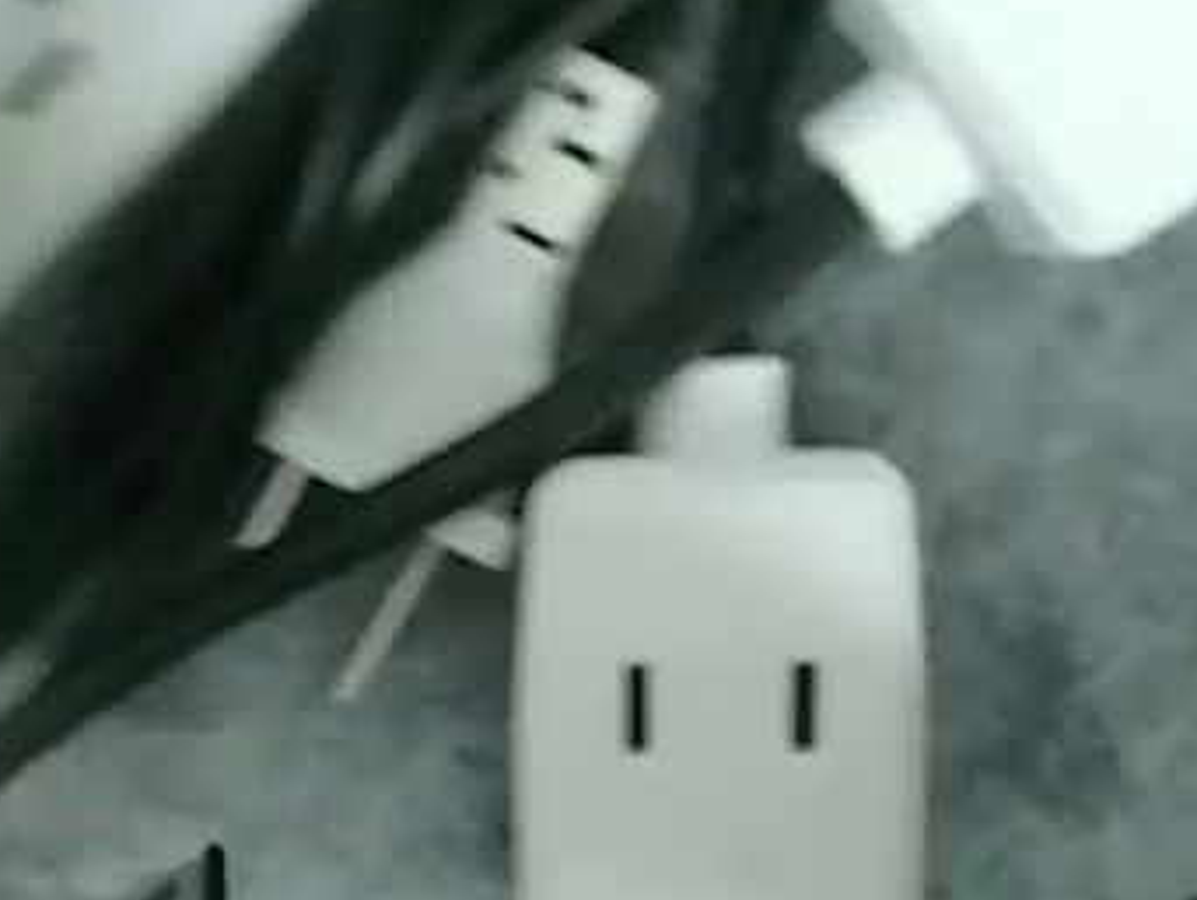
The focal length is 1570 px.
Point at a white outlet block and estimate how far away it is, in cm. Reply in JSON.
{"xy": [719, 789], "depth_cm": 12.2}
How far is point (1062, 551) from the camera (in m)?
0.132
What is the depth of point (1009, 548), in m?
0.133
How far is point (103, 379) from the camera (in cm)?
13.6
